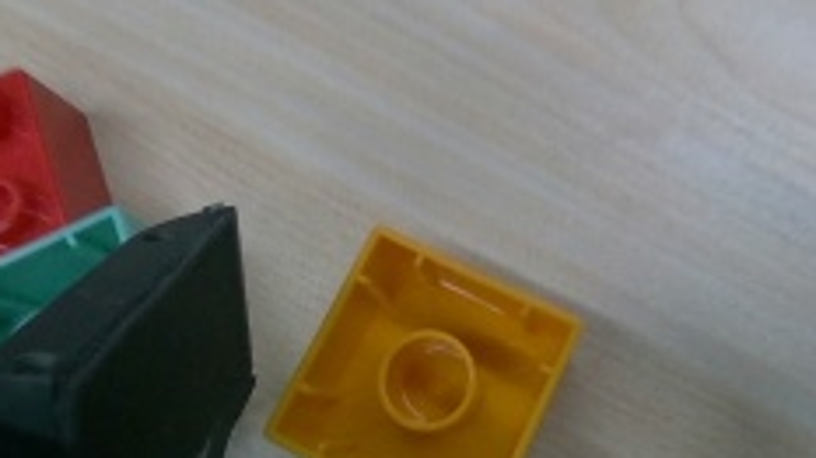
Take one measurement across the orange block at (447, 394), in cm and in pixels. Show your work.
Real size ≈ 3.1 cm
Opposite edges: (323, 332), (530, 436)
Apparent size = √((530 - 323)² + (436 - 332)²) = 232 px
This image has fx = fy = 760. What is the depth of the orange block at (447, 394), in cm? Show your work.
Depth = focal length × real size / apparent size = 760 × 3.1 / 232 = 10.2 cm
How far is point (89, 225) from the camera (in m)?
0.108
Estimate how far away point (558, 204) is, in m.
0.131
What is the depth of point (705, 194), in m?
0.131
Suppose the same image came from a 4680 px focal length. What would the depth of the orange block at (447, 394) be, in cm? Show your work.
Depth = focal length × real size / apparent size = 4680 × 3.1 / 232 = 62.5 cm
